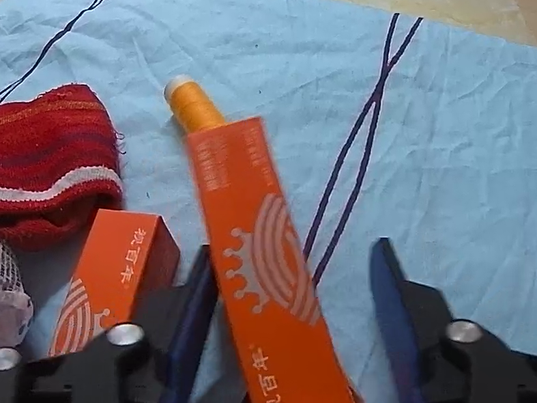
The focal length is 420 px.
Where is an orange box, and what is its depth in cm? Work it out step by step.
Pixel: (273, 273)
Opposite edges: (221, 295), (306, 265)
Size in the image = sqrt((306 - 221)^2 + (295 - 265)^2) = 90 px
Real size: about 2.3 cm
Depth = focal length * real size / size in the image = 420 * 2.3 / 90 = 10.7 cm
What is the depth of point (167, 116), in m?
0.184
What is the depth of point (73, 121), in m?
0.163
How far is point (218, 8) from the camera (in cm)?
23.7
